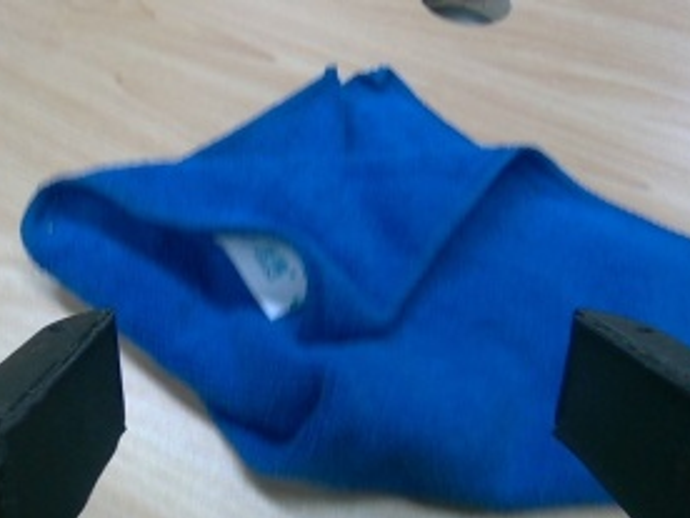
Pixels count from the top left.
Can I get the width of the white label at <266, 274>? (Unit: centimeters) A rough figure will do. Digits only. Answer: 2
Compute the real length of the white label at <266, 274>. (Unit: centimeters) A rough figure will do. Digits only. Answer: 3
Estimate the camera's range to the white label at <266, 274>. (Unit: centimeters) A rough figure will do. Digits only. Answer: 17
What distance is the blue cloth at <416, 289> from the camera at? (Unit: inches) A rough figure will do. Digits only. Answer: 7
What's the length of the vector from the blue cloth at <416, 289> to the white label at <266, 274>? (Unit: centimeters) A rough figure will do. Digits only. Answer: 5
